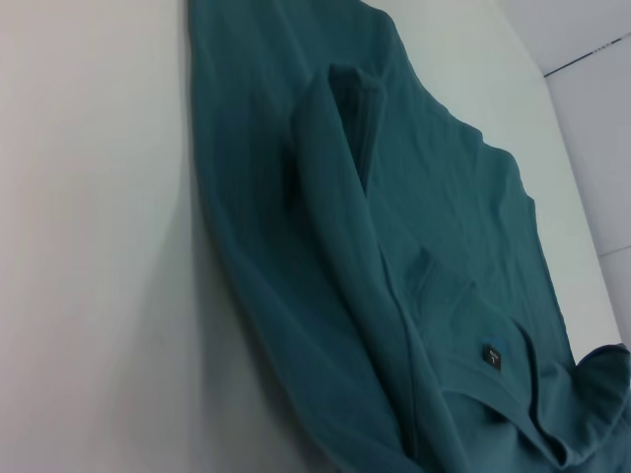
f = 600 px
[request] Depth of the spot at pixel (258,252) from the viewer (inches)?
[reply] 10.2 inches
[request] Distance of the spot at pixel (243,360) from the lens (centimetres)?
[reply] 23.7 centimetres
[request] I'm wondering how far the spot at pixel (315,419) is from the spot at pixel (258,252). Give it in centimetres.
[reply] 7.3 centimetres
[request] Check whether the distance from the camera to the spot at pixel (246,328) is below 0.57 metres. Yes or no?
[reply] yes
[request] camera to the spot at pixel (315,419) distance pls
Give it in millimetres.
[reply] 241 millimetres
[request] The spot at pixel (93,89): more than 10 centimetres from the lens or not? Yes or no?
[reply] yes
